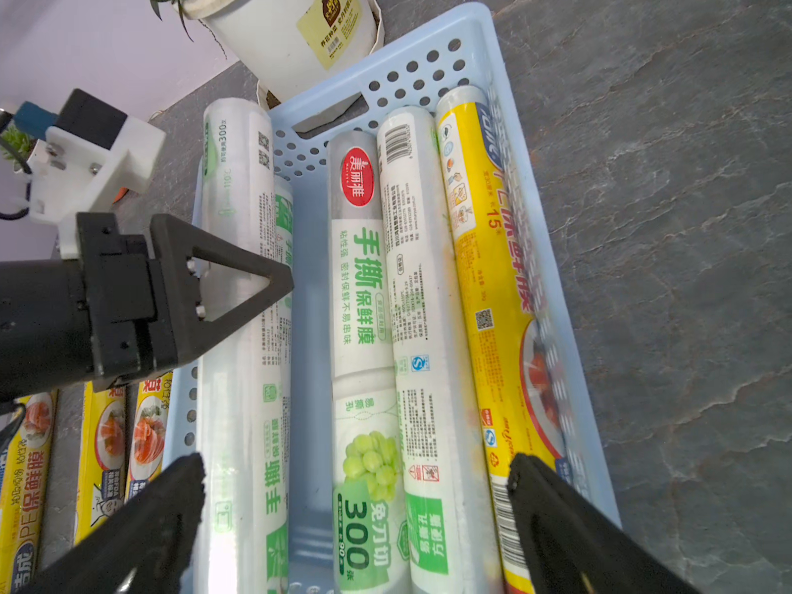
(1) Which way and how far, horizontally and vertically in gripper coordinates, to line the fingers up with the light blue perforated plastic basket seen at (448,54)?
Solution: Right 2.5 inches, up 4.7 inches.
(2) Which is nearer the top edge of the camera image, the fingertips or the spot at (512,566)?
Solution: The fingertips.
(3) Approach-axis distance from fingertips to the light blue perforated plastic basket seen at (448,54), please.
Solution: Approximately 8.2 inches.
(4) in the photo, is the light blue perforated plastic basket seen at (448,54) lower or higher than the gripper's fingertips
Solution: Higher.
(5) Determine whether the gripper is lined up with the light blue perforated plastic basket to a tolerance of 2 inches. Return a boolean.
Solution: false
